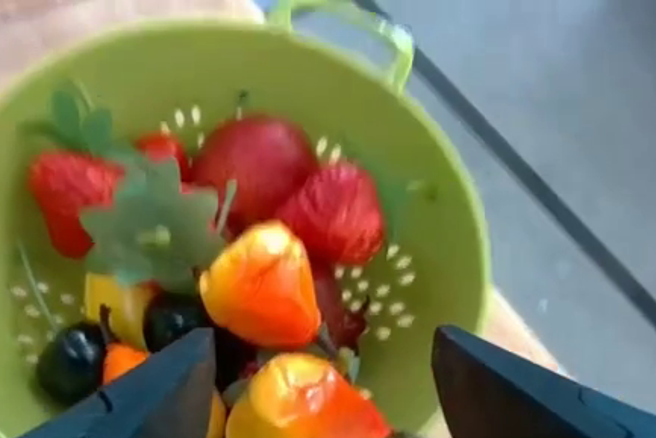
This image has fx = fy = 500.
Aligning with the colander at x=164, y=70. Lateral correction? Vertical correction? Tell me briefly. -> Correction is 53 mm left and 61 mm up.
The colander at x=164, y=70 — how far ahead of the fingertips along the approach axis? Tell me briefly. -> Roughly 85 mm ahead of the tips.
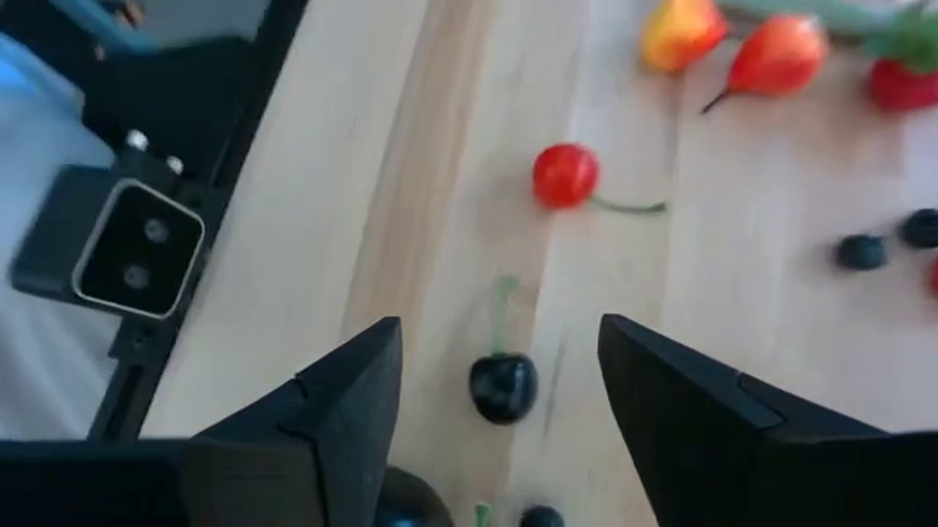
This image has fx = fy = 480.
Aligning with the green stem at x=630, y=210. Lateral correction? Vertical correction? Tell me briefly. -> Correction is 56 mm right and 7 mm up.
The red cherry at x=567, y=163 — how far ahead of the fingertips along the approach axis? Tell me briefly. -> Roughly 86 mm ahead of the tips.
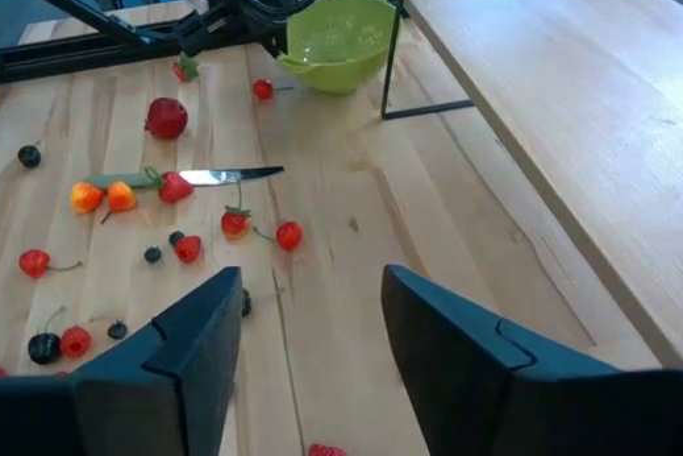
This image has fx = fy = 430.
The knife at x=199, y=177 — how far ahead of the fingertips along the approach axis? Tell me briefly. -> Roughly 356 mm ahead of the tips.
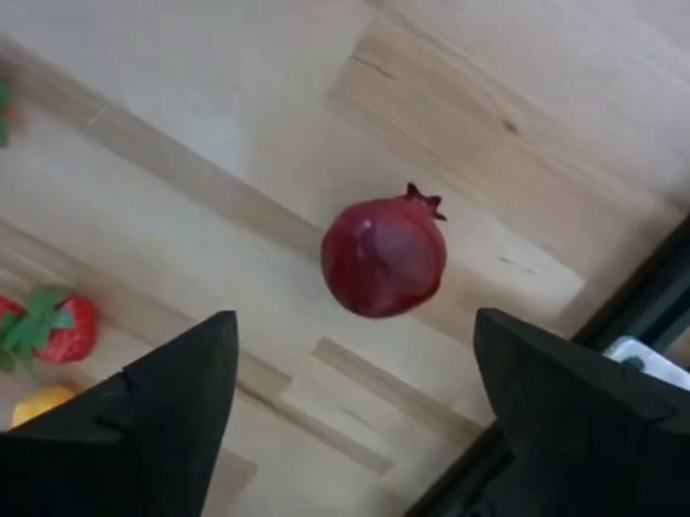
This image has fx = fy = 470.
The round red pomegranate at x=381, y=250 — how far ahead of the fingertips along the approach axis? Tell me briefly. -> Roughly 53 mm ahead of the tips.
